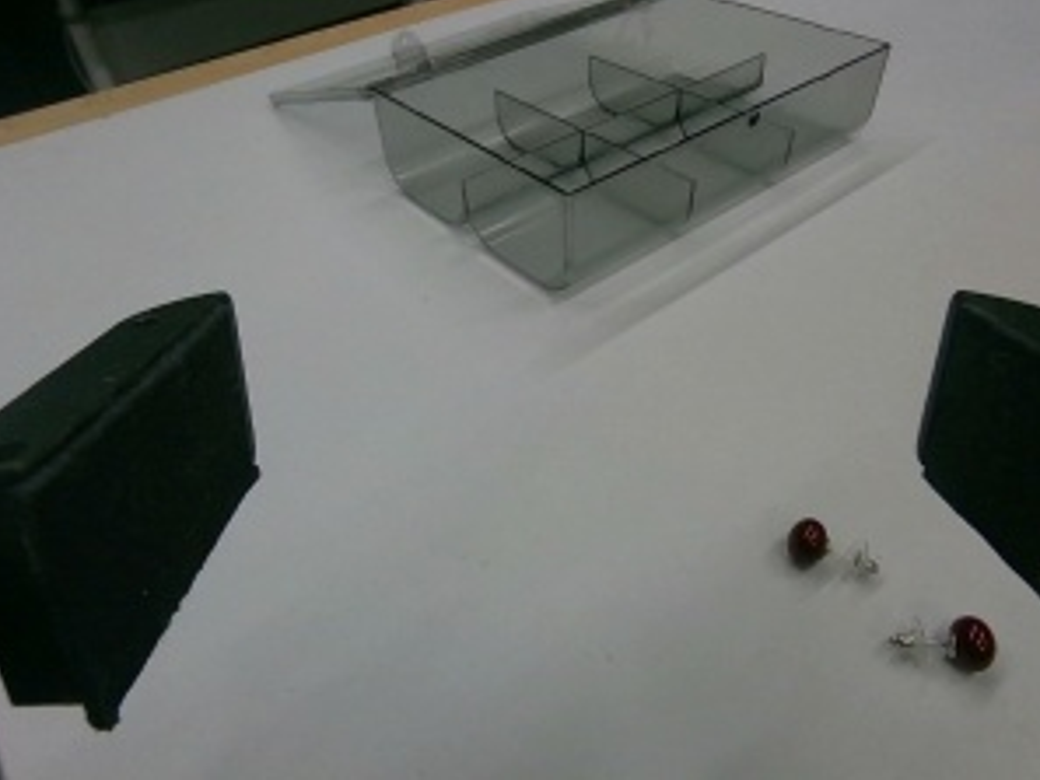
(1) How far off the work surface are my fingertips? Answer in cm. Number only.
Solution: 9.0
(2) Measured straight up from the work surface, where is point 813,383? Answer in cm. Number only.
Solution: 0.0
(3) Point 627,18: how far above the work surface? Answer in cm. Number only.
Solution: 4.1
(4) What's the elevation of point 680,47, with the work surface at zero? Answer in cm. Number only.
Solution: 1.9
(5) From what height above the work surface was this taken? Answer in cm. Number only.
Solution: 16.5
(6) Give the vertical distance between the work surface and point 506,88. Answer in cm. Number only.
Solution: 2.8
